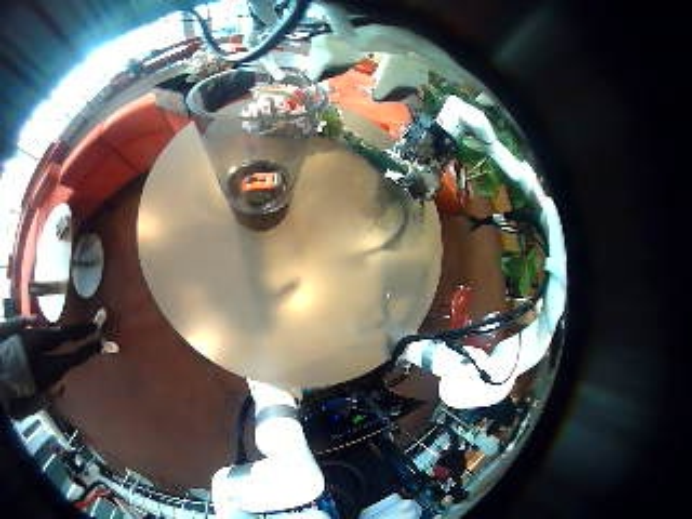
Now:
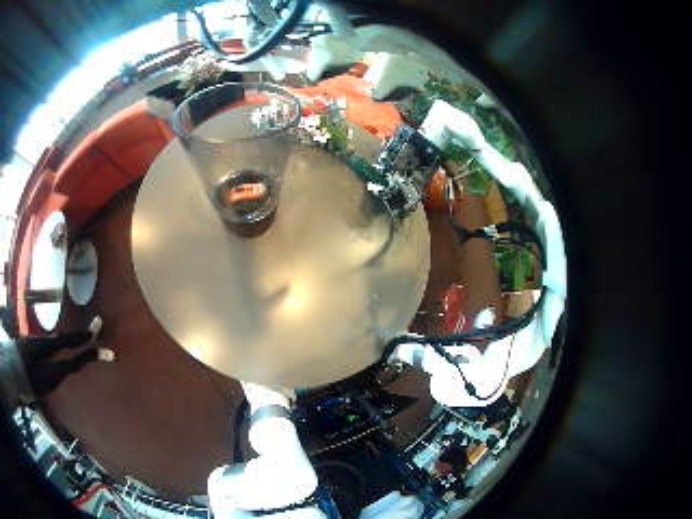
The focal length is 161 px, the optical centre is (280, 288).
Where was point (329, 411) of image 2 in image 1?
[335, 412]
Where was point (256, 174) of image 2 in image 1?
[270, 163]
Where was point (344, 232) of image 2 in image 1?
[359, 223]
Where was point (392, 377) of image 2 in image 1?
[399, 379]
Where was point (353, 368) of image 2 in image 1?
[363, 368]
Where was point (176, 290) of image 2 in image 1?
[183, 284]
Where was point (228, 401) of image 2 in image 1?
[232, 397]
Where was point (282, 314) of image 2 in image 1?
[291, 310]
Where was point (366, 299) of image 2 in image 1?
[378, 297]
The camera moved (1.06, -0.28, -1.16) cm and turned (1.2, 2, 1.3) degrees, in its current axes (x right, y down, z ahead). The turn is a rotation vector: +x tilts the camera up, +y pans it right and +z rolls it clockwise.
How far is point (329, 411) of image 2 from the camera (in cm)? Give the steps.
Same point in image 1: (335, 412)
Lens distortion: too large to triangulate
Estimated depth ≈ 44.0 cm
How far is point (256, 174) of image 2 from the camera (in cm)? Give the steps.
Same point in image 1: (270, 163)
Lens distortion: too large to triangulate
Estimated depth ≈ 14.7 cm
